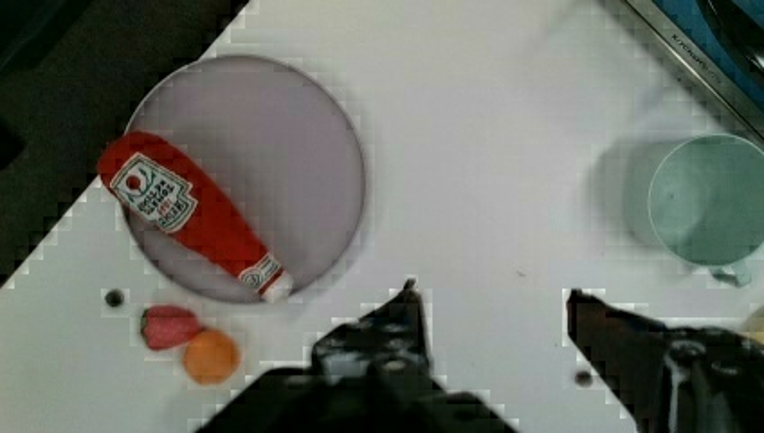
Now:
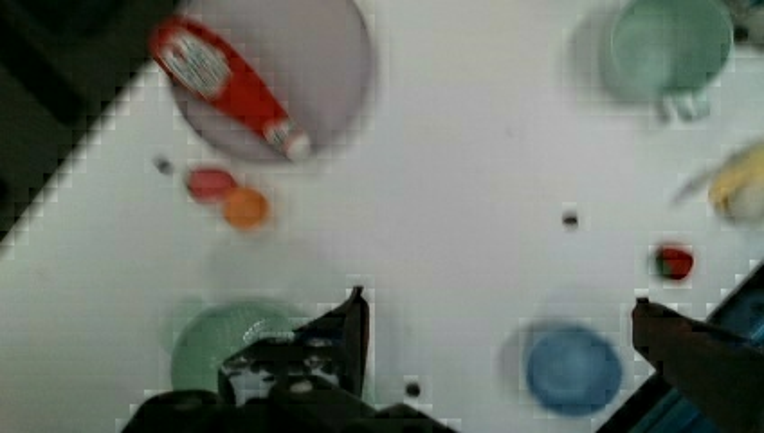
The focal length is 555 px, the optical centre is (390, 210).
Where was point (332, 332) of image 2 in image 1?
on the gripper
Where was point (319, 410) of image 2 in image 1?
on the gripper
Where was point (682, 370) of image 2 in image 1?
on the gripper
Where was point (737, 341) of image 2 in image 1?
on the gripper
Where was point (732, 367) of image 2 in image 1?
on the gripper
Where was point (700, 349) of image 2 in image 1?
on the gripper
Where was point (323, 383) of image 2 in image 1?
on the gripper
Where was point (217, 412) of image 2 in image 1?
on the gripper
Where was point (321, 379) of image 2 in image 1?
on the gripper
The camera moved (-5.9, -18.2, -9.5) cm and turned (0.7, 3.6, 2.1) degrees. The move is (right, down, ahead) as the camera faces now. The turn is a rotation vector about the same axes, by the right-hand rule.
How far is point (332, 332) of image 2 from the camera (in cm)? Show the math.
Match in image 1: it moves with the camera, so can't triangulate
Depth by eye: about 12.7 cm
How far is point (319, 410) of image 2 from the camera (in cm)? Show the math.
Match in image 1: it moves with the camera, so can't triangulate
Depth by eye: about 9.3 cm
